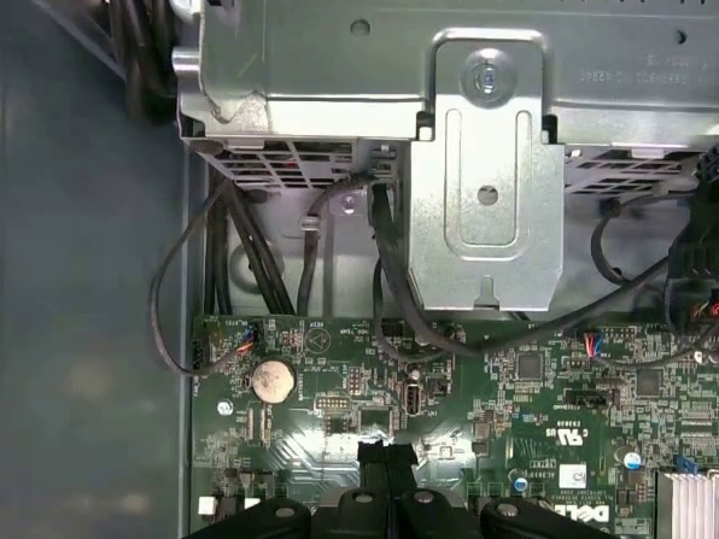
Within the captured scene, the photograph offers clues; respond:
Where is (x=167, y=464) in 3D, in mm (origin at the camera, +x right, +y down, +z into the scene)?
(-85, 87, 208)

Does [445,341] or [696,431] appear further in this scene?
[696,431]

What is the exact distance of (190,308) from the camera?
23.0cm

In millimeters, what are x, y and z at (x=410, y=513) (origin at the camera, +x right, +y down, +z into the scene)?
(11, 51, 98)

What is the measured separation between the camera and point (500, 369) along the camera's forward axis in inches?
9.07

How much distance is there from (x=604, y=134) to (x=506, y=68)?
0.04 m

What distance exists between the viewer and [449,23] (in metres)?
0.15

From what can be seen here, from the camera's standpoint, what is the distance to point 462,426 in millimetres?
230

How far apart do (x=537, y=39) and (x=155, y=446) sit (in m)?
0.21

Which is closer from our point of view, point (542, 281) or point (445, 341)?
point (542, 281)

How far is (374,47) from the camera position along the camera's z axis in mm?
148

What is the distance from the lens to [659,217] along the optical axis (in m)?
0.25

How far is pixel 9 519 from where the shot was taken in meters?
0.11

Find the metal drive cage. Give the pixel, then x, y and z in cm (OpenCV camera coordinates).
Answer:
(485,167), at (3.9, -3.2, 14.9)

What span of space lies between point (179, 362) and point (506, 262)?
154 mm

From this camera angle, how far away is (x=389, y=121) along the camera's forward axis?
0.15 meters

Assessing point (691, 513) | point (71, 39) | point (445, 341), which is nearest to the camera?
point (71, 39)

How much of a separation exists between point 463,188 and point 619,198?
5.39 inches
